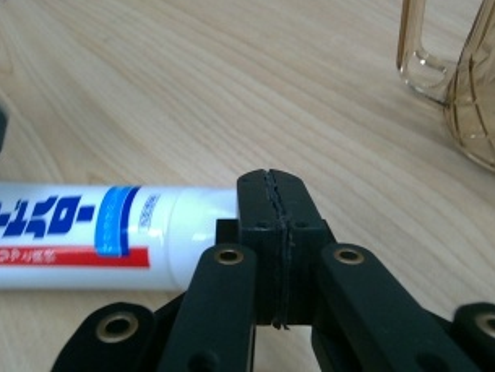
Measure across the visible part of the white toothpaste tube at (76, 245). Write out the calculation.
Actual size ≈ 4.0 cm
Opposite edges: (75, 185), (77, 288)
Apparent size = √((77 - 75)² + (288 - 185)²) = 103 px
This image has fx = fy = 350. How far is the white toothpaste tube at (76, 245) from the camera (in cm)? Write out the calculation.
Depth = focal length × actual size / apparent size = 350 × 4.0 / 103 = 13.6 cm
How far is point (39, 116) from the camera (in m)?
0.227
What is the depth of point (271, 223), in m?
0.075
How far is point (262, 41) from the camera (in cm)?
23.6
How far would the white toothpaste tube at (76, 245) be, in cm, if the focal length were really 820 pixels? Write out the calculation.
Depth = focal length × actual size / apparent size = 820 × 4.0 / 103 = 31.8 cm
